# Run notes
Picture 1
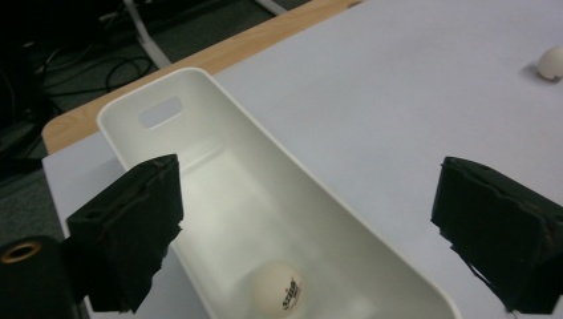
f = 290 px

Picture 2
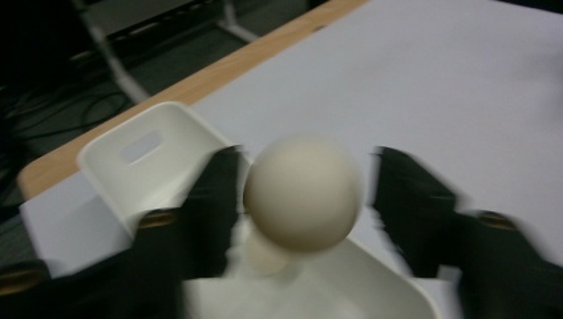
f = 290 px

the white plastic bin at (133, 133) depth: 10.6 inches.
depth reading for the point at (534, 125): 13.5 inches.
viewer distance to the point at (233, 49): 70.0 inches.
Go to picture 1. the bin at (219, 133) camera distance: 12.4 inches.
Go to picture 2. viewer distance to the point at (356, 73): 17.3 inches.
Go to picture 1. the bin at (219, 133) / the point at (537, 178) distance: 12.7 inches.
